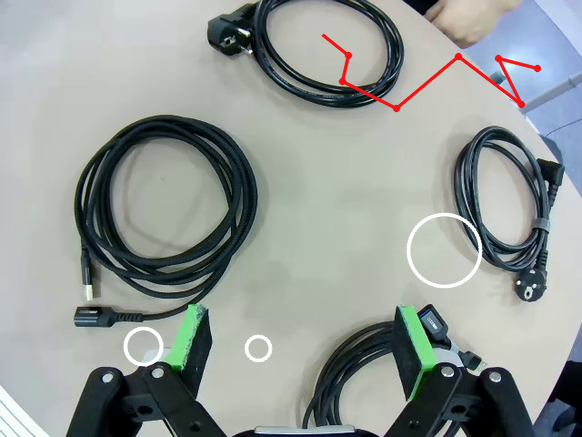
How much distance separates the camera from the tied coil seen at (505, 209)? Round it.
0.30 m

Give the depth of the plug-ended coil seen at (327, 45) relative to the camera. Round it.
0.28 m

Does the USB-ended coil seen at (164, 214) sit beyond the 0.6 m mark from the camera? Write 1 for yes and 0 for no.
0

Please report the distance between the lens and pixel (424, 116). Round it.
0.29 m

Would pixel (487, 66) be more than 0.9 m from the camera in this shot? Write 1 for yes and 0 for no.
1

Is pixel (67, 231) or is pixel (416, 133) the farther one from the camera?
pixel (416, 133)

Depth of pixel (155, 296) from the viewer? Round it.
0.22 m

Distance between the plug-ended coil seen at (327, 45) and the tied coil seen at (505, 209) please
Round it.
0.25 m

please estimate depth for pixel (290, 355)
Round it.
0.25 m

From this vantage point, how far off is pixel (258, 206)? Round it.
0.26 m

